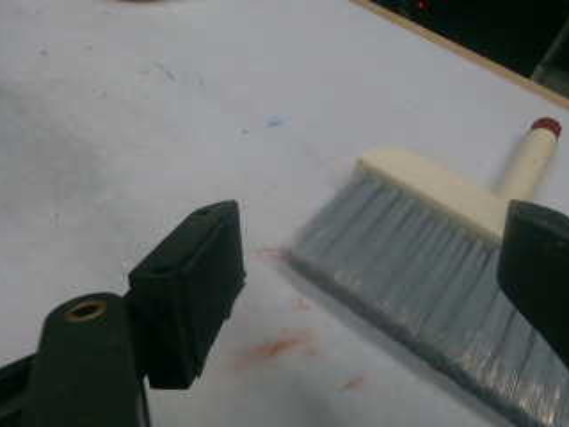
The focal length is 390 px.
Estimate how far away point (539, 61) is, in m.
1.475
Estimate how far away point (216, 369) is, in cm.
13.4
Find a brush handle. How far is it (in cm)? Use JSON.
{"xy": [525, 169], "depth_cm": 25.8}
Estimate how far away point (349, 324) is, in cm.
15.8
